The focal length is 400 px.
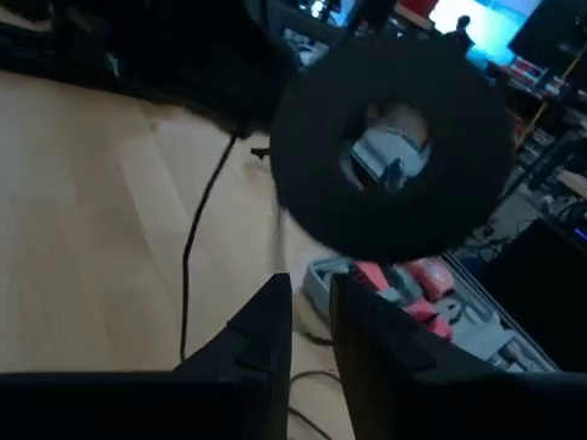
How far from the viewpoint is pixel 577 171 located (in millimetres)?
2183

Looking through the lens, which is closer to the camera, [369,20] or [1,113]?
[1,113]

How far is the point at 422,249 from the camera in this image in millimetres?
109

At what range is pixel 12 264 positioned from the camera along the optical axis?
9.01 inches

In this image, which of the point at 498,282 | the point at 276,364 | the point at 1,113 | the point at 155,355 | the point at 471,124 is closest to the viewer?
the point at 276,364

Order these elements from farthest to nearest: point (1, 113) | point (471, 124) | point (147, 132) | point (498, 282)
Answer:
point (498, 282), point (147, 132), point (1, 113), point (471, 124)

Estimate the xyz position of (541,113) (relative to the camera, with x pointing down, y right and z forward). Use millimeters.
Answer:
(-597, 1380, 2284)

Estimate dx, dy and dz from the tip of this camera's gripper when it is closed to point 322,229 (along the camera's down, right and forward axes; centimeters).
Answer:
(-1.6, 0.3, 0.5)

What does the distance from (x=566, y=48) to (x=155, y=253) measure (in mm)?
2565

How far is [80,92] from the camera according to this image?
411 millimetres

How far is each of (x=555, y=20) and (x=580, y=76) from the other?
330mm

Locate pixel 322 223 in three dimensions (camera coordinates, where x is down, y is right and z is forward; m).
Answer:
(0.001, 0.008, 0.114)

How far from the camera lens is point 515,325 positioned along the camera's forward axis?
1.422ft

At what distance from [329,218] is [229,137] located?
403 mm

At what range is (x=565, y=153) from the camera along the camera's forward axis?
2217 mm

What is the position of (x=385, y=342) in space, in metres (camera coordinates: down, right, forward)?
(0.021, 0.015, 0.068)

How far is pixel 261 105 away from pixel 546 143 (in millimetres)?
2600

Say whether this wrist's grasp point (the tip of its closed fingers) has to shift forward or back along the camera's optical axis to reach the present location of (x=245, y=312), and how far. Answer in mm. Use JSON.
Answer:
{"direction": "back", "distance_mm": 31}

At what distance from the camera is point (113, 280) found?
25.5 centimetres

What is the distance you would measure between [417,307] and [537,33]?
8.109 feet

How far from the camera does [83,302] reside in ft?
0.767

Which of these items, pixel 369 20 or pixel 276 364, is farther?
pixel 369 20

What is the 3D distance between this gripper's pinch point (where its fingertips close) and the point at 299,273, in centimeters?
24.9

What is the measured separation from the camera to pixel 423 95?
103mm

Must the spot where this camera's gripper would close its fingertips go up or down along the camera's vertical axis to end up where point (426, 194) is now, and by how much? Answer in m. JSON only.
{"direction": "up", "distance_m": 0.026}

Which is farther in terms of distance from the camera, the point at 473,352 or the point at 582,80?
the point at 582,80

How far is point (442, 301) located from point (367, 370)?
35.0cm
